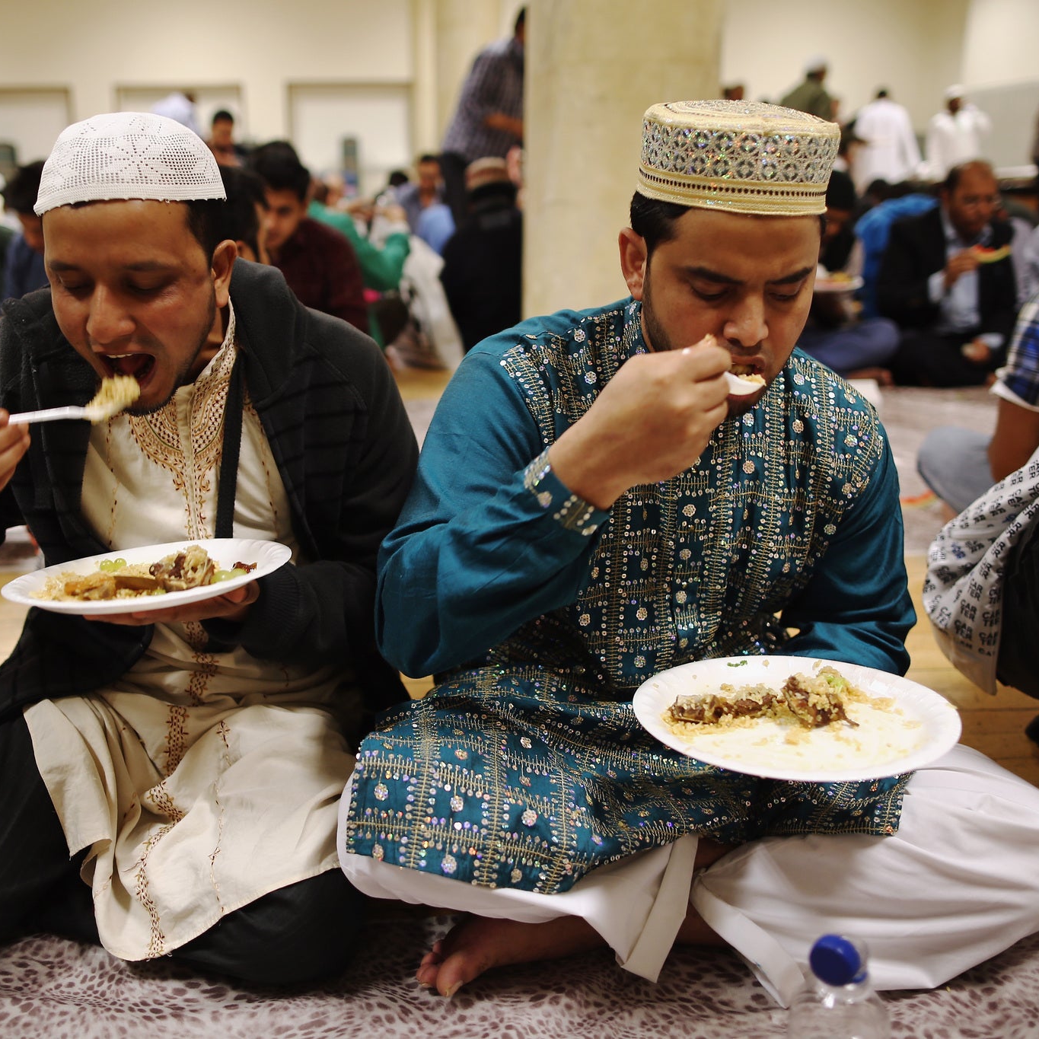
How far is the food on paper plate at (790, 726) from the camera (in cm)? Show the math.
Edge pixels: (662, 716), (922, 737)
True size ≈ 35.7 cm
Apparent size = √((922 − 662)² + (737 − 716)²) = 261 px
Focal length ≈ 1100 px
Depth = focal length × true size ÷ apparent size = 1100 × 35.7 ÷ 261 = 150.5 cm
